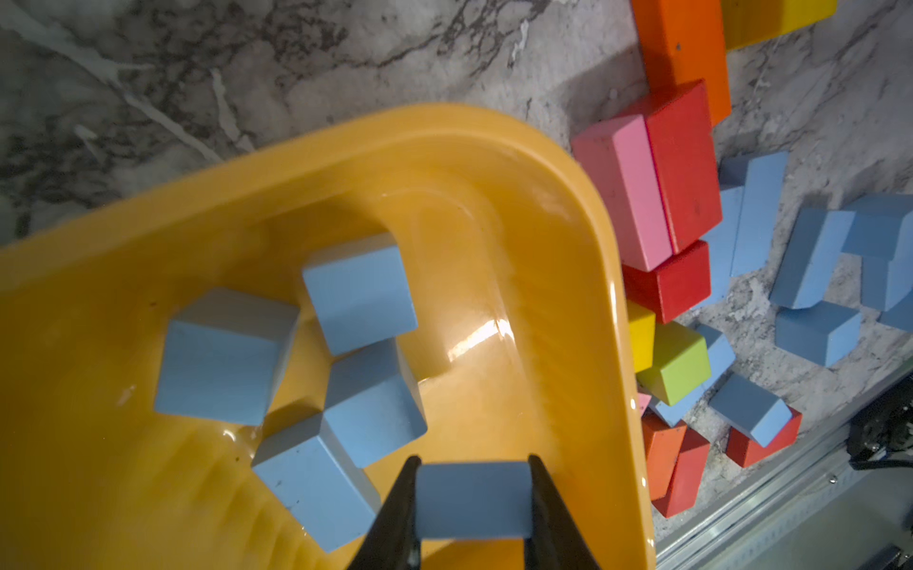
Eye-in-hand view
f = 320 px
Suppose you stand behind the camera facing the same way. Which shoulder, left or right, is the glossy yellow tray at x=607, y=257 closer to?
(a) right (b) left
(a) right
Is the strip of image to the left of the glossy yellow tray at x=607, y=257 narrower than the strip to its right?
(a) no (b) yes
(a) no
